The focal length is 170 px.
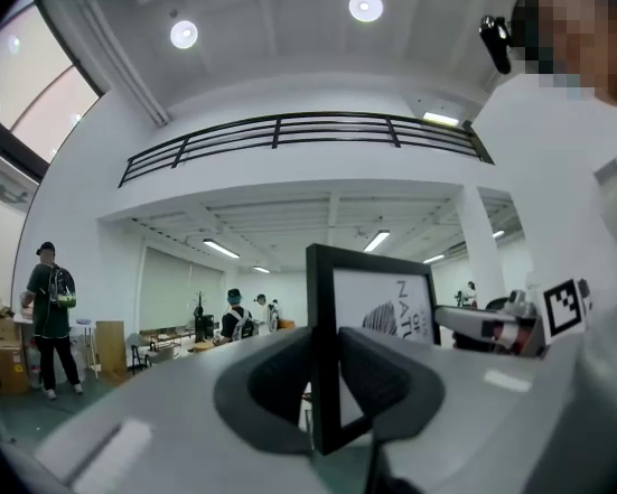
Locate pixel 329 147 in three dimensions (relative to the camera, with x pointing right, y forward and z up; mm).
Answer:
(232, 1756, 1153)

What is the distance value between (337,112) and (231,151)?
159.9 cm

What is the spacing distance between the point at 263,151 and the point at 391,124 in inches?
71.06

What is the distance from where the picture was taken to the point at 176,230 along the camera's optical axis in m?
2.800

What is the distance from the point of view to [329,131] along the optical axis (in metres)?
1.925

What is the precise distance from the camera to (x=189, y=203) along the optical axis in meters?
1.861

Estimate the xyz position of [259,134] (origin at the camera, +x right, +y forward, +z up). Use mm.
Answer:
(-712, 2065, 1562)

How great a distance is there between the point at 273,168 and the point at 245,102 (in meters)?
2.191

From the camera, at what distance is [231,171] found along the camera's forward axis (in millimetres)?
1771

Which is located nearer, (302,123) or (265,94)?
(302,123)

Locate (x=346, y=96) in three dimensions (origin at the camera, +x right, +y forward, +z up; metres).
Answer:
(0.660, 2.441, 2.800)

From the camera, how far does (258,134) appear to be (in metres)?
2.068

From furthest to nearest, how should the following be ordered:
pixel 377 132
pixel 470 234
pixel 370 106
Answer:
pixel 370 106 > pixel 377 132 > pixel 470 234

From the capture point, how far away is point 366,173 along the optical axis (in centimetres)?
156.5

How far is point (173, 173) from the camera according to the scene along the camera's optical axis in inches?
74.79

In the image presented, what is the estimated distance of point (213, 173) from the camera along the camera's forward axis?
70.88 inches

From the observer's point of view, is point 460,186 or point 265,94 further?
point 265,94

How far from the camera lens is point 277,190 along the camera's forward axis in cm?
175.6

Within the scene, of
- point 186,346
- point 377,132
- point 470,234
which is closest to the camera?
point 470,234

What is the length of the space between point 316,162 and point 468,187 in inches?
72.79

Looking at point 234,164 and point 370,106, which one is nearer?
point 234,164

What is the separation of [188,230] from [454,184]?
4.224m

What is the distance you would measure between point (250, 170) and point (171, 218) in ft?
6.026
